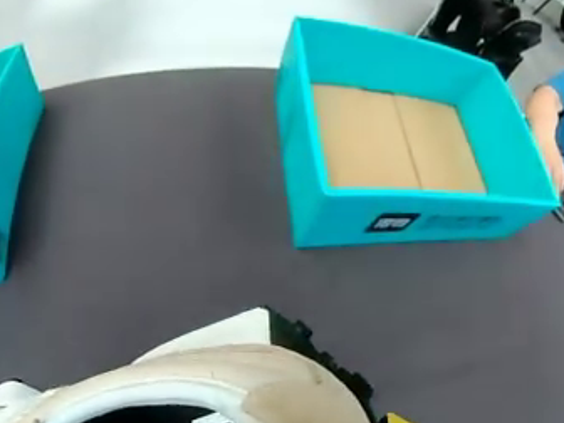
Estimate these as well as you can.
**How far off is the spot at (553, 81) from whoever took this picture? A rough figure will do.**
77 centimetres

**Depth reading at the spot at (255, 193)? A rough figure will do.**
47 centimetres

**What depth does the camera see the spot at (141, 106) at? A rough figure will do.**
51 centimetres

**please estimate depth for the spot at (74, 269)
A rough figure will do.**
39 centimetres

